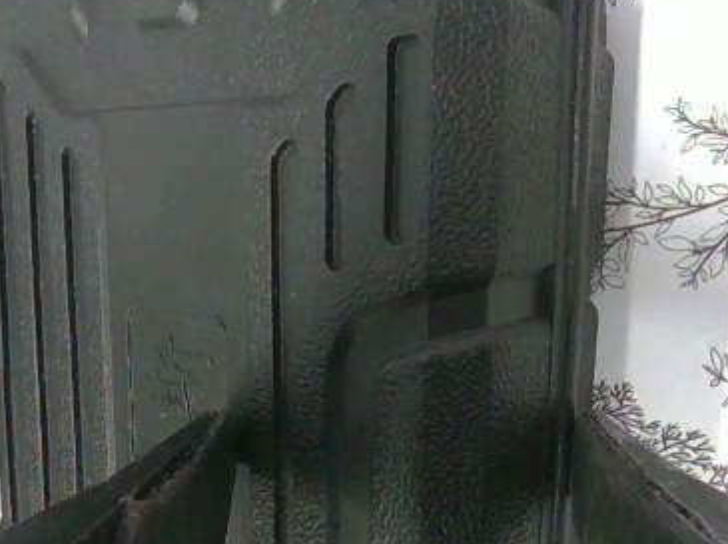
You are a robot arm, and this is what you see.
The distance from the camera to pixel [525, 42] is 0.121 m.
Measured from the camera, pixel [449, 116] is 0.117 m away.
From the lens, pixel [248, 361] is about 0.143 m away.
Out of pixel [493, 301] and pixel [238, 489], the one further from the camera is pixel [238, 489].
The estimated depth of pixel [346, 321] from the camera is 0.127 m.
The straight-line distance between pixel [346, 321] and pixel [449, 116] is 0.036 m.
